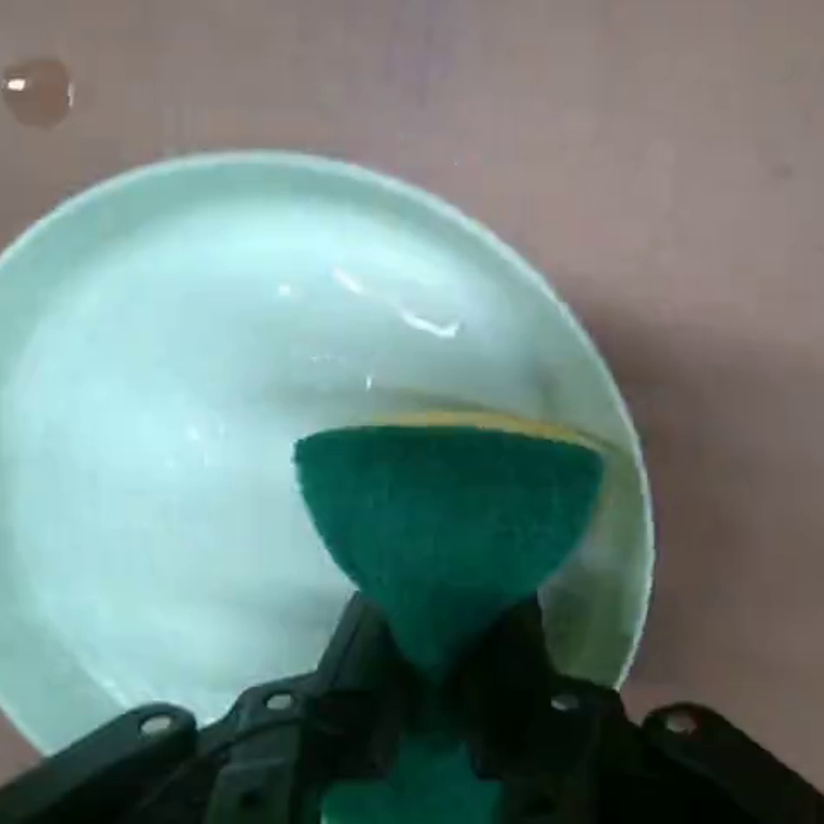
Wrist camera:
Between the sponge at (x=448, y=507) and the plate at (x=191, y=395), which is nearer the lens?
sponge

